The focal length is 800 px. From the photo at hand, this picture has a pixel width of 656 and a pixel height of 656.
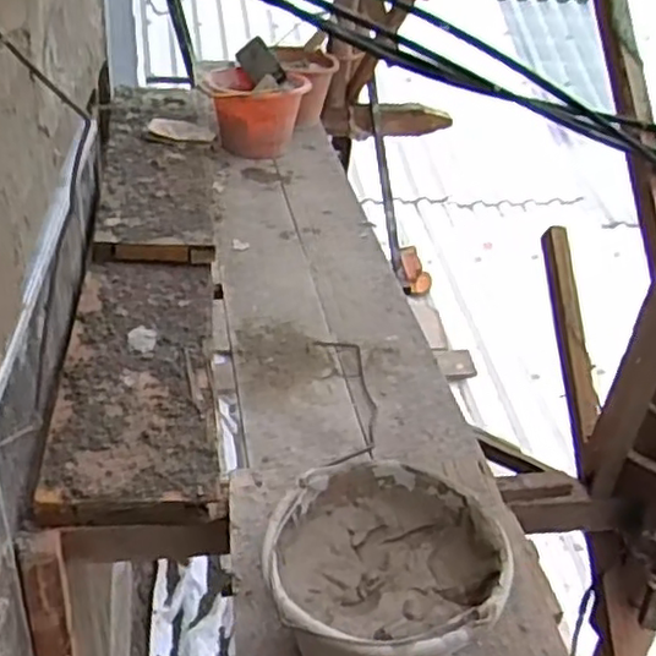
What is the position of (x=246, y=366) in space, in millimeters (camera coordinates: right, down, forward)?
(-144, 68, 1416)

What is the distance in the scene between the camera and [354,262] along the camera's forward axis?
5.920 feet

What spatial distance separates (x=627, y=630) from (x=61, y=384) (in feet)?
3.278

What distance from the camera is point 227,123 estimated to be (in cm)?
214.6

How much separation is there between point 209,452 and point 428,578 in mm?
457

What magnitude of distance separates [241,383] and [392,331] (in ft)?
1.071

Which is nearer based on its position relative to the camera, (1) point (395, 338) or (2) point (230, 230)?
(1) point (395, 338)

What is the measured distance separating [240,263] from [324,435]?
56.7 cm

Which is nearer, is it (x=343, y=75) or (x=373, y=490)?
(x=373, y=490)

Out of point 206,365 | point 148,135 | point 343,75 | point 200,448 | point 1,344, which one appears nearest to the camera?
point 1,344

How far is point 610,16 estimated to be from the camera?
1320 mm

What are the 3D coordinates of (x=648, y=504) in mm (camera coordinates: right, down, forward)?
(481, 266, 1192)

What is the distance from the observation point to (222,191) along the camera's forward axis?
197.9 centimetres

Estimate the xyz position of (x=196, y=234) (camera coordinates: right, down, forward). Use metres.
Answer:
(-0.279, -0.198, 1.696)

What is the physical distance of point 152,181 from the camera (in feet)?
6.238

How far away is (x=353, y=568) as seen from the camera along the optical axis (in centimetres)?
88.2

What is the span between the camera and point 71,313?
4.812ft

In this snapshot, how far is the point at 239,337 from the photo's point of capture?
4.902 ft

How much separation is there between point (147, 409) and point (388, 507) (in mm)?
514

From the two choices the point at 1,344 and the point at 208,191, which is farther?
the point at 208,191

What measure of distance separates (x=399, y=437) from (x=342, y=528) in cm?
40.5

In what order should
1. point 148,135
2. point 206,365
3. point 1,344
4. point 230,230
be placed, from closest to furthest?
1. point 1,344
2. point 206,365
3. point 230,230
4. point 148,135

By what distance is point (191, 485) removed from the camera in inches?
44.48
